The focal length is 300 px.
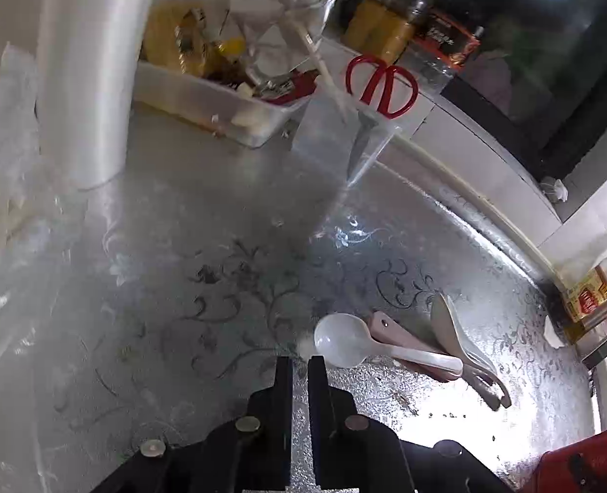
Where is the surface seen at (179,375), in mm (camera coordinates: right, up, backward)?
(-68, -69, -143)

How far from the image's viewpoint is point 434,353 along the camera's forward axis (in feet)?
0.701

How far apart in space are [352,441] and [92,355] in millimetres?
142

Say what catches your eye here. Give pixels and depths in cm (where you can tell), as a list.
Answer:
- white plastic spoon (341, 346): 19.3 cm
- white ceramic spoon (449, 331): 21.9 cm
- white pipe (91, 64)
- patterned counter (209, 270): 19.5 cm
- pink handle (400, 339): 21.3 cm

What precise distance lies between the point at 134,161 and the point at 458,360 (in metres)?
0.333

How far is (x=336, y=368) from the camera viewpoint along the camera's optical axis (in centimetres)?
18.6

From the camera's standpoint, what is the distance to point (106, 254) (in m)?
0.168

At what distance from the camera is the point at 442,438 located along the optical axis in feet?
0.587

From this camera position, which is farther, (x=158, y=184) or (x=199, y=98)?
(x=199, y=98)

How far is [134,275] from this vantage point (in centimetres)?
16.8

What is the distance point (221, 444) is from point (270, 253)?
0.169 meters

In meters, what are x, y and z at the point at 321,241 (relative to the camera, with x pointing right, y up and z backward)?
(0.016, 0.004, -0.258)

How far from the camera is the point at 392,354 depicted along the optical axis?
0.208m

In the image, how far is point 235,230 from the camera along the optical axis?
227mm

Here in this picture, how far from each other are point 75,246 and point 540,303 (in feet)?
2.155

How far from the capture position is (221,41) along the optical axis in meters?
0.332

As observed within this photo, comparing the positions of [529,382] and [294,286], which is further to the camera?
[529,382]

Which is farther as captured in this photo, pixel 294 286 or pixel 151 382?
pixel 294 286
